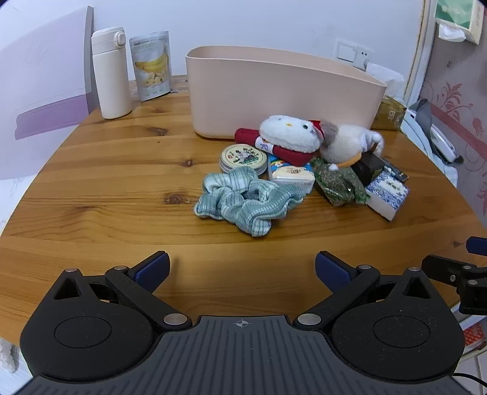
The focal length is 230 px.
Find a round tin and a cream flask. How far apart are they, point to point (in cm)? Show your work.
Round tin: at (243, 158), depth: about 24.8 cm
Cream flask: at (111, 73), depth: about 30.6 cm
Offset across the image: about 29.1 cm
Depth offset = 30.6 - 24.8 = 5.8 cm
Distance = sqrt(offset across the image^2 + depth offset^2) = sqrt(29.1^2 + 5.8^2) = 29.7 cm
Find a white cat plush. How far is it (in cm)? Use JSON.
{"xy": [289, 134], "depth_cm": 22.2}
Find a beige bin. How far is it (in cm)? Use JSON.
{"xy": [274, 94], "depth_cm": 25.3}
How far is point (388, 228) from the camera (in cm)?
21.4
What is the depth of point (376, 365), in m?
0.037
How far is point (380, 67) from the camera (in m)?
0.353
